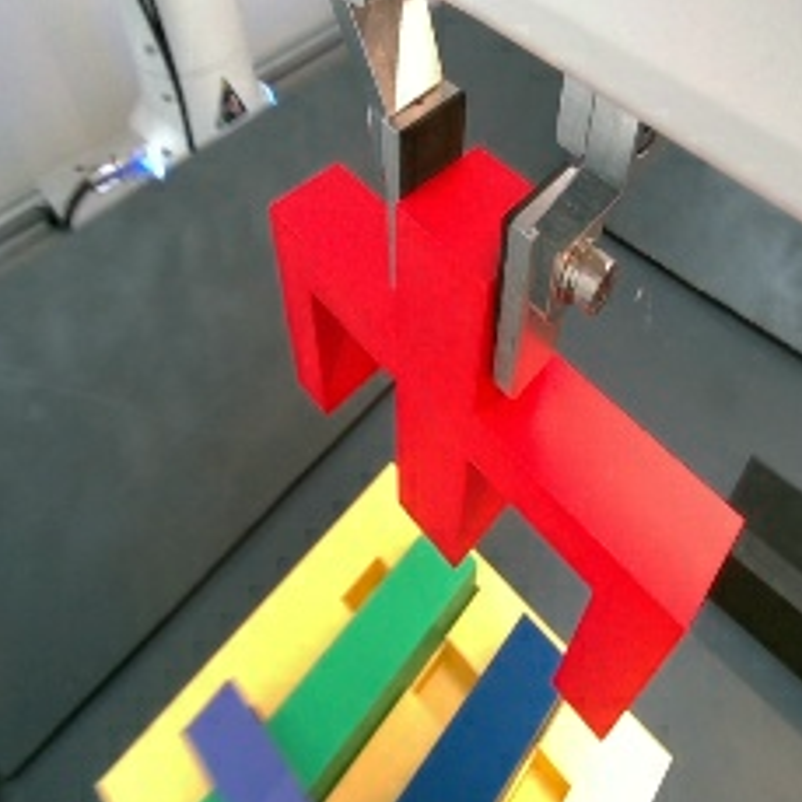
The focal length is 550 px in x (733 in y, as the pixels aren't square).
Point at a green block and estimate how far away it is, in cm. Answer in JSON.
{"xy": [320, 726], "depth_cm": 29.4}
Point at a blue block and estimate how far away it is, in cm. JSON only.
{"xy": [464, 775], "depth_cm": 27.8}
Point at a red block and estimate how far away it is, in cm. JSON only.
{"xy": [642, 530], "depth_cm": 13.5}
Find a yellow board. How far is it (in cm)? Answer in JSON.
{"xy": [155, 786], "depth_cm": 30.6}
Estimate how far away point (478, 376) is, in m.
0.141
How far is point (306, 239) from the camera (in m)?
0.180
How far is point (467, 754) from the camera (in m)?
0.283
